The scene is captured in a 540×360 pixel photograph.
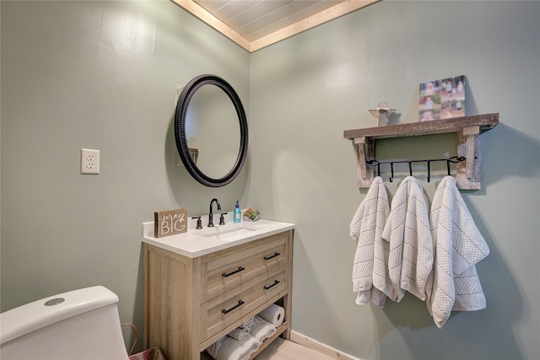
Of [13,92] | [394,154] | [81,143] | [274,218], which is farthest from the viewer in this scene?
[274,218]

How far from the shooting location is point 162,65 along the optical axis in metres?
1.56

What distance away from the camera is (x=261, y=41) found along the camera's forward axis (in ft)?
7.02

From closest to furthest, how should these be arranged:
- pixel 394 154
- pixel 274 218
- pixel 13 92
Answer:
pixel 13 92
pixel 394 154
pixel 274 218

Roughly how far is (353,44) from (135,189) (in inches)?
67.2

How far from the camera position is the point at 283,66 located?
6.57ft

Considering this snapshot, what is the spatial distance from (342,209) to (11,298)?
1763 mm

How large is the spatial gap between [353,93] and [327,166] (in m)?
0.53

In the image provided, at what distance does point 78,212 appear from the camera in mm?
1205

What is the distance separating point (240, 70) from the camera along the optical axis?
213cm

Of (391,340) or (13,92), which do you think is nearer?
(13,92)

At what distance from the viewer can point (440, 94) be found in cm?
133

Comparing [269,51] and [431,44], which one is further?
[269,51]

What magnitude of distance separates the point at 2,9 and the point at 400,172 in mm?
2068

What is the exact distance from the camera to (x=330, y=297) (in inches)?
68.7

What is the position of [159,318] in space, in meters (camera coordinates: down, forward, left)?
(0.78, 1.36, 0.62)

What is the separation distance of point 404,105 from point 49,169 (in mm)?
1917

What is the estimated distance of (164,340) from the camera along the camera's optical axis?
134 cm

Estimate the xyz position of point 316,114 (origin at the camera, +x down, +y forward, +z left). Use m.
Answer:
(-0.49, 1.82, -0.35)

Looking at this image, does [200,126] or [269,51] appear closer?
[200,126]

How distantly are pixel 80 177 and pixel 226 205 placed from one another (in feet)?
3.33

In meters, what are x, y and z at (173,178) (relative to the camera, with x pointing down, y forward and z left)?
(-0.01, 1.63, 0.65)

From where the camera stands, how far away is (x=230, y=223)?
1.94 meters
